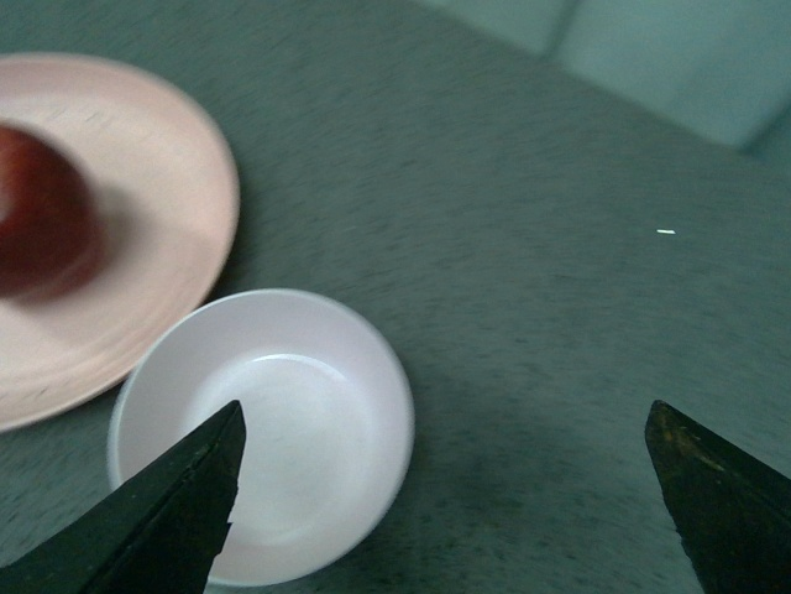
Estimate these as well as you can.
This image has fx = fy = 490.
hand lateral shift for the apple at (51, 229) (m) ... left 0.158
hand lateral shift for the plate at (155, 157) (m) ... left 0.158
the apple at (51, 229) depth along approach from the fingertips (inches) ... 4.9
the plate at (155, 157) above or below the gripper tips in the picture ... above
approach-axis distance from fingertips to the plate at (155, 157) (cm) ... 23.1
